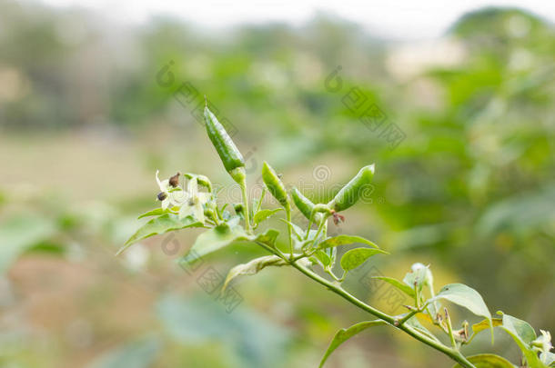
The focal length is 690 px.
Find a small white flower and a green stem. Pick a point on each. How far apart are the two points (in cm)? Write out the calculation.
Small white flower: pixel (194, 202), depth ≈ 24.0 cm
Green stem: pixel (246, 205), depth ≈ 24.6 cm
Gap in the image plane ≈ 1.8 cm
Depth gap = 24.6 - 24.0 = 0.6 cm
Distance = √(gap in the image plane² + depth gap²) = √(1.8² + 0.6²) = 1.9 cm
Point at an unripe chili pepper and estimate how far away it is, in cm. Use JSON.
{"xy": [225, 147], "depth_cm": 24.9}
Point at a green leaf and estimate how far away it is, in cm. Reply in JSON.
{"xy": [160, 228], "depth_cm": 23.3}
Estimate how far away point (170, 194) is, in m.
0.250
